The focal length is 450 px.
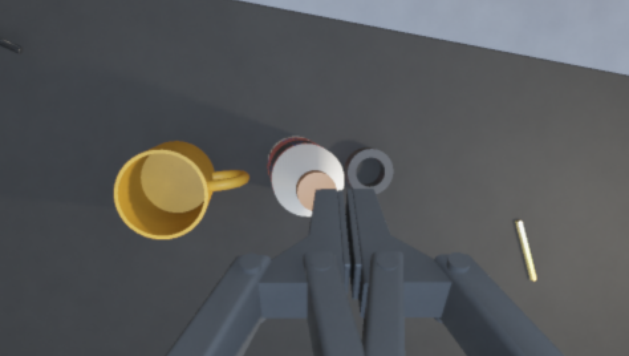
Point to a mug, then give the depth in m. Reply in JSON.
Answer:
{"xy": [170, 189], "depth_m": 0.473}

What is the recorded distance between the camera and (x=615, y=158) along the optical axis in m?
0.549

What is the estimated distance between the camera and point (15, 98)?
0.441 metres

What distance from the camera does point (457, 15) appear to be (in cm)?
110.8

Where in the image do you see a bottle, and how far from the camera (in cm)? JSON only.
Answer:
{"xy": [297, 168], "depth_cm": 36.0}

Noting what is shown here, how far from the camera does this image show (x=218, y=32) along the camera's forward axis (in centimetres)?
45.9

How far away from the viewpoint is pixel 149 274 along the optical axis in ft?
1.602

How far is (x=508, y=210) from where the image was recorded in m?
0.540

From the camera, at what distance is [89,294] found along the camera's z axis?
48.2 cm

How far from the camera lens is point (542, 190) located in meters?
0.542
